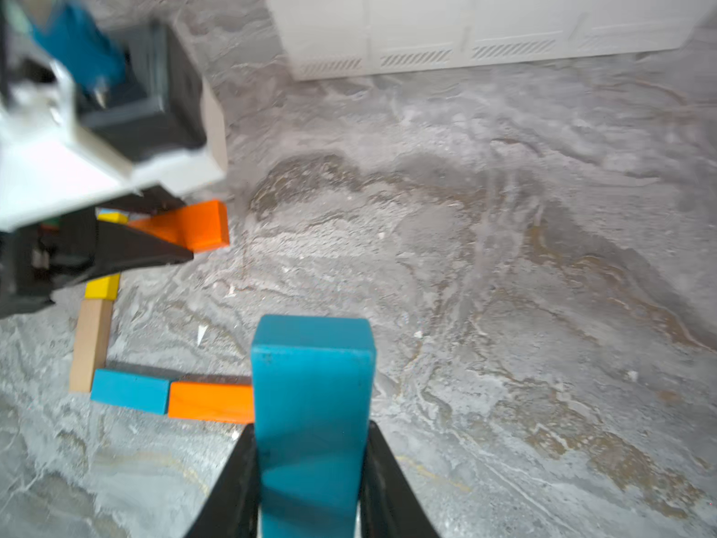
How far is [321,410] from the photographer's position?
7.4 centimetres

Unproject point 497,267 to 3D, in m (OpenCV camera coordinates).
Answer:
(0.111, -0.001, 0.273)

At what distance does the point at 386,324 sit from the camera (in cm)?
27.3

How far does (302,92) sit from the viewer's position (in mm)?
327

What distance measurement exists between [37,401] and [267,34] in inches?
18.75

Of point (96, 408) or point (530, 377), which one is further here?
point (96, 408)

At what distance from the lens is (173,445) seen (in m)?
0.271

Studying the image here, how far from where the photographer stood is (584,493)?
9.41 inches

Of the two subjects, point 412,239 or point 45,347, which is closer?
point 412,239

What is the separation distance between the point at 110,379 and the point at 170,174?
10.80 inches

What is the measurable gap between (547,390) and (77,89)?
317 millimetres

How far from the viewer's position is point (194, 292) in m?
0.297

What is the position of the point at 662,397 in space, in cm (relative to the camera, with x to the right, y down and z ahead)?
(20.5, 8.2, 24.7)

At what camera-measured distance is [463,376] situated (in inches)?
10.23

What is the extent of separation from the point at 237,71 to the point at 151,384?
13.24 inches

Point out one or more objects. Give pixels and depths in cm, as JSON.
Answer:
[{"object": "blue block", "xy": [312, 389], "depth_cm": 7.2}]

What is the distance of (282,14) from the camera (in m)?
0.256

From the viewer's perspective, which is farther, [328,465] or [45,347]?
[45,347]
